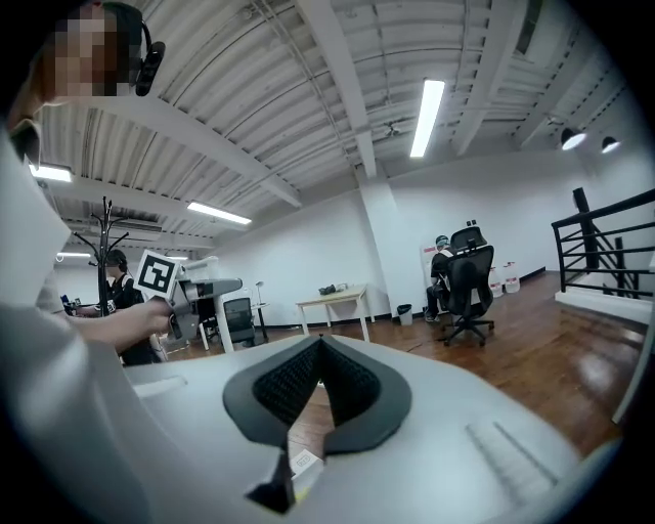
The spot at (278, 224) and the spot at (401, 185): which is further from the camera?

the spot at (278, 224)

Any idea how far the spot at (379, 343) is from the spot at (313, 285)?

1.75 meters

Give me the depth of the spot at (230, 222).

3.31 meters

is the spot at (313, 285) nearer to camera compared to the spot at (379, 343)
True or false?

false

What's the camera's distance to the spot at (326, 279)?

3.11 meters

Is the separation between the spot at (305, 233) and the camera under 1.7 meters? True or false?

false

